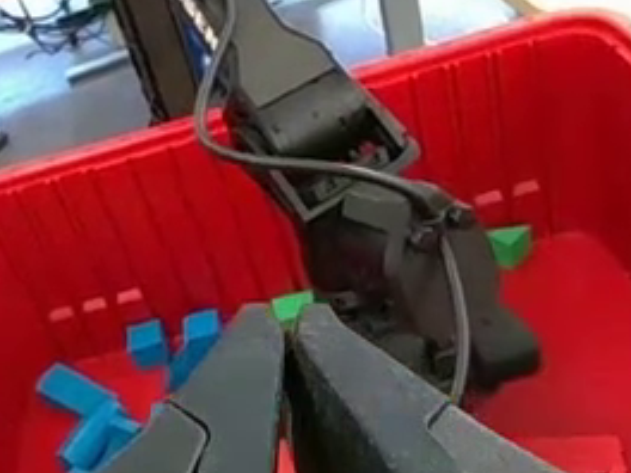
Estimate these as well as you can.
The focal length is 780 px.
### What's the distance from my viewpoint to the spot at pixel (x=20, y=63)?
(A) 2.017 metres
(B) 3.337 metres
B

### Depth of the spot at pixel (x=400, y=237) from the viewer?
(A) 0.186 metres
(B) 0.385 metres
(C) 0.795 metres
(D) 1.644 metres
B

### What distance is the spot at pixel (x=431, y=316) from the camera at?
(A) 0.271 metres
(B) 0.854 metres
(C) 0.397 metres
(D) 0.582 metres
C

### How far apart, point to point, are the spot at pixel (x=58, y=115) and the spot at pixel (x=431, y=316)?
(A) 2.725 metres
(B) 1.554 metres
A

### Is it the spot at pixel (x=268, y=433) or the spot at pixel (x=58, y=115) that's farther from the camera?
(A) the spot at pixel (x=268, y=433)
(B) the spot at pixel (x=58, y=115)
B

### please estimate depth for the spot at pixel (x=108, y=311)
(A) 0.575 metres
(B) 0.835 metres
A

